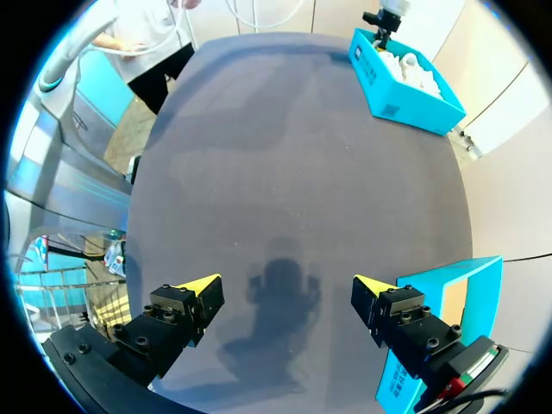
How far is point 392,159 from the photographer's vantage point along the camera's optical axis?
376mm

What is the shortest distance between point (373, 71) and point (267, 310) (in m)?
0.62

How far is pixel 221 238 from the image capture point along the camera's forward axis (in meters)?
0.33

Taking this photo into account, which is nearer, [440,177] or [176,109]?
[440,177]

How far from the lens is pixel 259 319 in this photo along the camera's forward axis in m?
0.30

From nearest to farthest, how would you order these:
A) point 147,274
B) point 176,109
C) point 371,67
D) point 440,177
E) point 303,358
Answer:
point 303,358 < point 147,274 < point 371,67 < point 440,177 < point 176,109

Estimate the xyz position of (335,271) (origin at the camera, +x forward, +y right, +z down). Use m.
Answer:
(0.323, 0.089, 0.111)

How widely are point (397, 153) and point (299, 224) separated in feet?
1.01

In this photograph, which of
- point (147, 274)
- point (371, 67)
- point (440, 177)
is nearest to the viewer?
point (147, 274)

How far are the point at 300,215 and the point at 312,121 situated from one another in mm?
231

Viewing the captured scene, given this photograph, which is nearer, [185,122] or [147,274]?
[147,274]

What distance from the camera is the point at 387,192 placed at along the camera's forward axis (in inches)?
14.09

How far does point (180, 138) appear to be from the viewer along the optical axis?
0.38 meters

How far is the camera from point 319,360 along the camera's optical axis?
0.922 ft

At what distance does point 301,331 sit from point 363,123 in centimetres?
49.7

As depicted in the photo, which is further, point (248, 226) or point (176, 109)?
point (176, 109)

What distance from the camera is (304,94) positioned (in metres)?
0.41

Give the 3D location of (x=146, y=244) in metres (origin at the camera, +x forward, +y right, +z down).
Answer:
(0.324, -0.330, 0.075)

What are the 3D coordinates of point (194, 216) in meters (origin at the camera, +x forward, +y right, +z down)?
(0.341, -0.193, 0.008)

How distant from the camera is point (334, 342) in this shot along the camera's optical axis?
0.952 ft

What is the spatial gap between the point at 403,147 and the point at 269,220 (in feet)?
1.28

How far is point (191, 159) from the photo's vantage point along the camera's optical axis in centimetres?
36.9

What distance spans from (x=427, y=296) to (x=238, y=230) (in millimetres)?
456
